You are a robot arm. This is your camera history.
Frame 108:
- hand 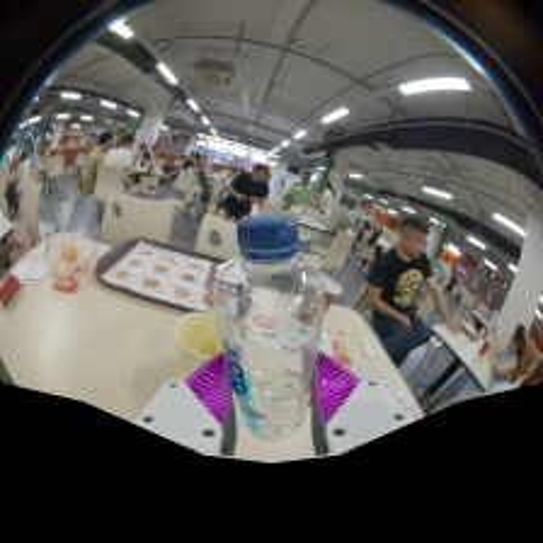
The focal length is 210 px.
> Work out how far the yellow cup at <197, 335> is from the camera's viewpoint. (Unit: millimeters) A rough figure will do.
308 mm
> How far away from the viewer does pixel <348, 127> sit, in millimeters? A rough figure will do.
4411 mm
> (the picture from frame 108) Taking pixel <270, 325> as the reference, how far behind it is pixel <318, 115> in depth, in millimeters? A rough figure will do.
4257 mm
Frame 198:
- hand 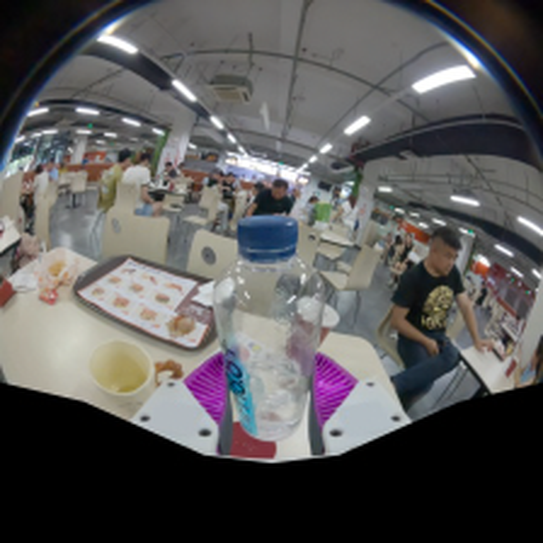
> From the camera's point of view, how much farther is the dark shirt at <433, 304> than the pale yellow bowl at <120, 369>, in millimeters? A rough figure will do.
675 mm
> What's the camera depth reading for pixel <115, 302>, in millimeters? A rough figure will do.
395 mm
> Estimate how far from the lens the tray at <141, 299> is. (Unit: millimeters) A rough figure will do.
445 mm
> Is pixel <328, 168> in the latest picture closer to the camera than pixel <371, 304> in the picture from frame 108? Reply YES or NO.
NO
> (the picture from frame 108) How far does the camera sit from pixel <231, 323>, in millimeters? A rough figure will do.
87 mm
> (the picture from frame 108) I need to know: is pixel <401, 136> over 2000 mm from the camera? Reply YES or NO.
YES
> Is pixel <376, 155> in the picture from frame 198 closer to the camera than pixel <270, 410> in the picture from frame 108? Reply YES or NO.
NO
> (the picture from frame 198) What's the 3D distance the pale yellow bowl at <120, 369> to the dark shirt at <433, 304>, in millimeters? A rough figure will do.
1278 mm
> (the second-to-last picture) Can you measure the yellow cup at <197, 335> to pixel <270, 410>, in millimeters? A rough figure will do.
232 mm
